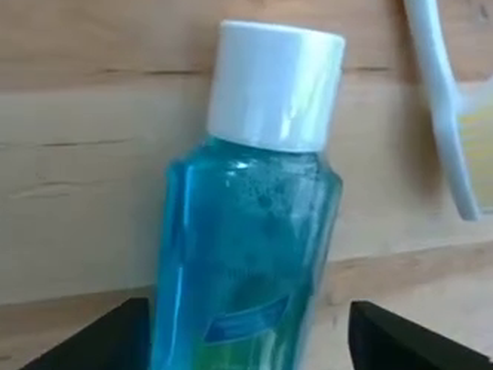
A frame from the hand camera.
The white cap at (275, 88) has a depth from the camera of 8.2 centimeters.
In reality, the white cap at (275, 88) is 2.2 centimeters wide.
